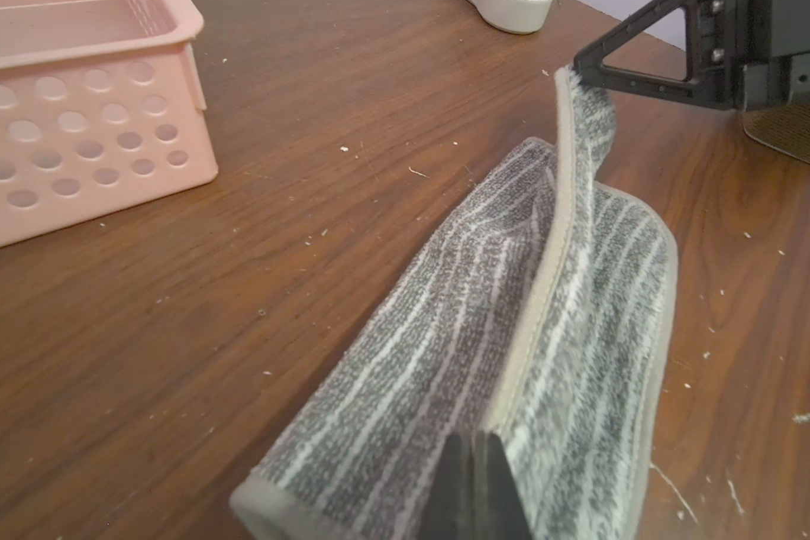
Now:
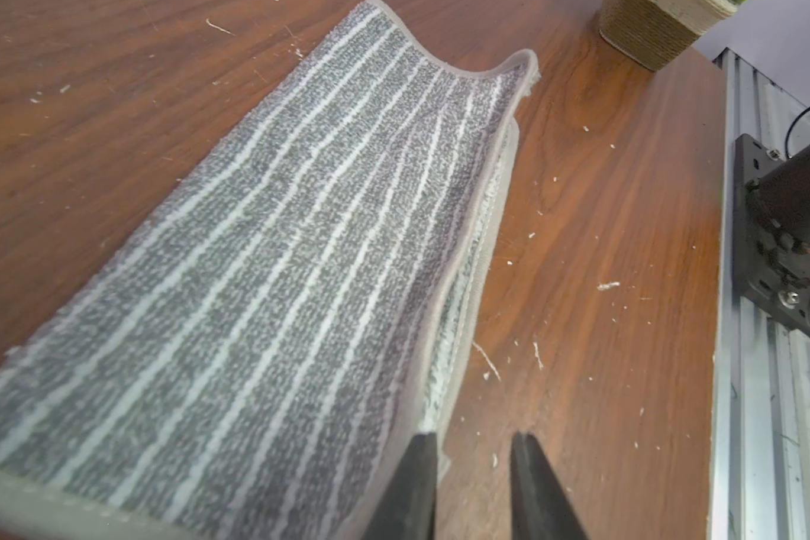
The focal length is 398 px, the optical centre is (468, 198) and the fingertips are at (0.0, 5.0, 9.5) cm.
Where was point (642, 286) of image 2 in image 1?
out of view
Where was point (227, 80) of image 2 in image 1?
[426, 215]
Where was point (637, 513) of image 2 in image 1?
out of view
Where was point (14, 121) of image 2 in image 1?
[297, 260]
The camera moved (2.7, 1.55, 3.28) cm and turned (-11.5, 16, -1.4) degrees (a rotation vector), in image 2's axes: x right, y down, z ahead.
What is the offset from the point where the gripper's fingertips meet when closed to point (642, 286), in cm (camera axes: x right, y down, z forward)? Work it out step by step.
Match in image 1: out of view, so can't triangulate
Depth ≈ 24.2 cm
Right of the camera ≈ 10.6 cm
Down from the camera ≈ 5.0 cm
Offset = (right, down, depth) − fingertips = (10.6, 5.0, 24.2) − (0.0, 5.0, 9.5) = (10.6, 0.0, 14.7) cm
Would closing now pinch that exact spot? no
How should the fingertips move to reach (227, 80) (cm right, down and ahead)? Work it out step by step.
Match in image 1: (426, 215)
Lens distortion: small
Without the rotation = (426, 215) rotated by (11.5, -16, 1.4) degrees = (306, 130)
Disparity in x = 306 − 227 = 79 px
Pixels from centre = 306 − 468 = -162 px
Depth = (focal length × move right − pixels from centre × move ahead) / disparity = (398 × 2.7 − (-162) × 3.28) / 79 = (1074.6 − (-531.36)) / 79 = 1605.96 / 79 = 20.3 cm
Right of the camera ≈ -12.3 cm
Down from the camera ≈ -5.6 cm
Offset = (right, down, depth) − fingertips = (-12.3, -5.6, 20.3) − (0.0, 5.0, 9.5) = (-12.3, -10.6, 10.8) cm
Would closing now pinch that exact spot? no
